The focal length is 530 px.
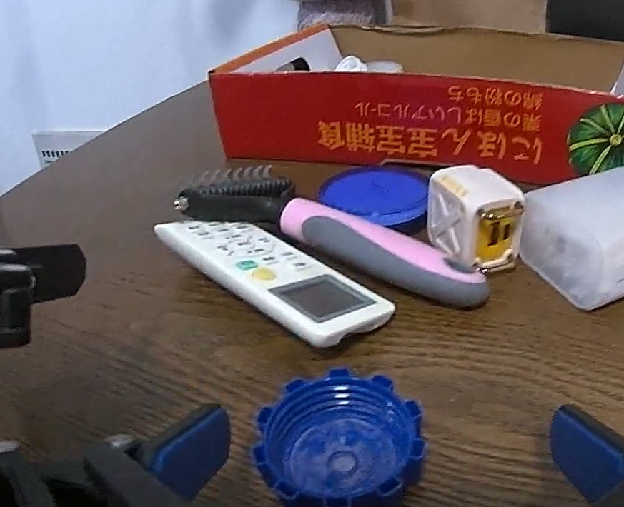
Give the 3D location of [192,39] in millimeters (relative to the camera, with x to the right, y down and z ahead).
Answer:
(-219, -375, 869)

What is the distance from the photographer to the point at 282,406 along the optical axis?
0.164m

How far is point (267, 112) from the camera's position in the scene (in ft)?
1.240

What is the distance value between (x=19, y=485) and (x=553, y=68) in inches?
21.37

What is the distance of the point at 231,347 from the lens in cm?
22.8

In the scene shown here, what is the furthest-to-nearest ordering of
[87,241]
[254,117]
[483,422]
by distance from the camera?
[254,117]
[87,241]
[483,422]

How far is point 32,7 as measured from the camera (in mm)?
1009

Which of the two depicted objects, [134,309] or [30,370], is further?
[134,309]

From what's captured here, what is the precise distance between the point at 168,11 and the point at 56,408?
83.3cm

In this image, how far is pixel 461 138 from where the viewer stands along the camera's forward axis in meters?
0.330

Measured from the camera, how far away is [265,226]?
0.292 metres

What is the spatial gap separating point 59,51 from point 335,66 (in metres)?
0.816

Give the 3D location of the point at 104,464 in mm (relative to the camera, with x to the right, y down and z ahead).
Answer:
(-37, 35, 81)

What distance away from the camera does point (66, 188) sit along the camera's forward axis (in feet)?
1.380

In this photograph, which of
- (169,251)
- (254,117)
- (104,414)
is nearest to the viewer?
(104,414)

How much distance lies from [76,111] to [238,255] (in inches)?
41.51

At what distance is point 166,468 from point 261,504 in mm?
75

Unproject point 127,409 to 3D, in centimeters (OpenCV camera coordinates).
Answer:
(-7.8, 6.3, 20.4)

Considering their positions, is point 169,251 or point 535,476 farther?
point 169,251

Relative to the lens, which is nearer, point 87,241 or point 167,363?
point 167,363

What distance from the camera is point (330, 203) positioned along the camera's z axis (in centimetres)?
29.6

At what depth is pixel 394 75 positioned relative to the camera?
0.322m

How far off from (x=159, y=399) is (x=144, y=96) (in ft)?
2.980
